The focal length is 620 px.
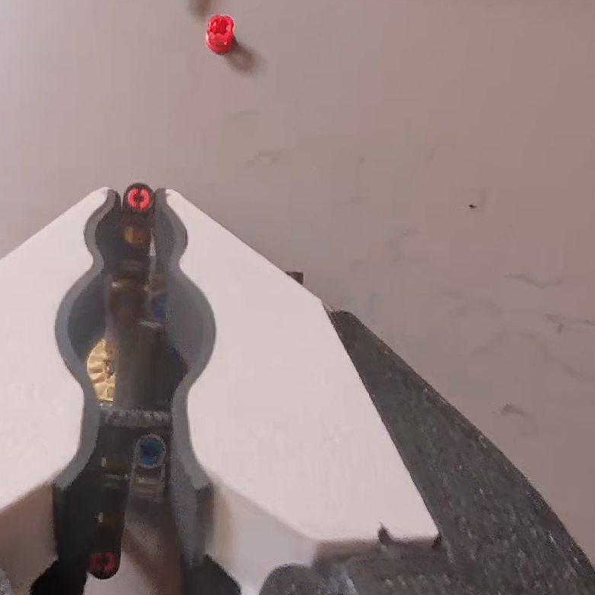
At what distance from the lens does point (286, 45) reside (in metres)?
0.168

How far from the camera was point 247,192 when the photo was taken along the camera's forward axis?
0.544 feet

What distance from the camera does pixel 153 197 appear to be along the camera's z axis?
128mm

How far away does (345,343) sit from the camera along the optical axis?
0.095 meters

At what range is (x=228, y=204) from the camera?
0.165 metres

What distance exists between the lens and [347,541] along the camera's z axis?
0.070 meters

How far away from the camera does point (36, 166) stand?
0.511 feet
